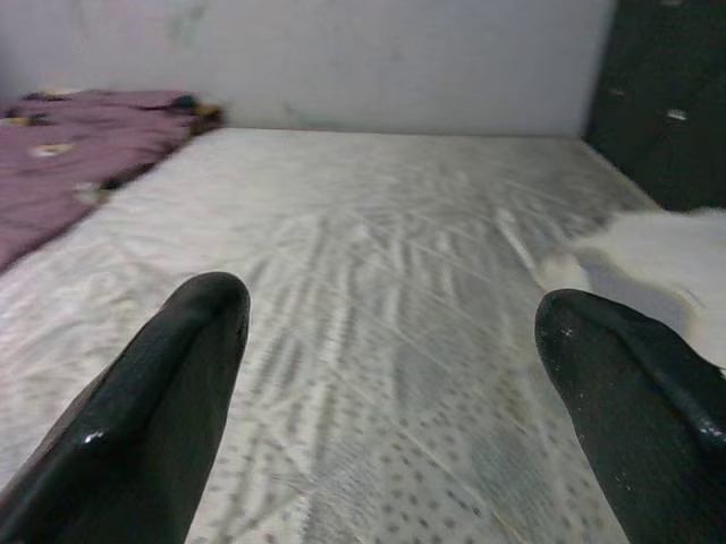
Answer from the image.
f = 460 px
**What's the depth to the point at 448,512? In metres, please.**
The camera is 0.370m from the point at 448,512.

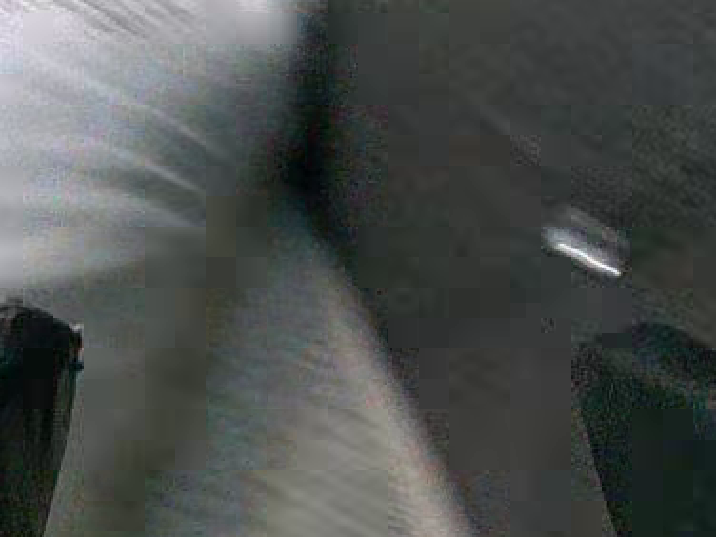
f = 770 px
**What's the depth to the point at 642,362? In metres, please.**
The camera is 0.089m from the point at 642,362.

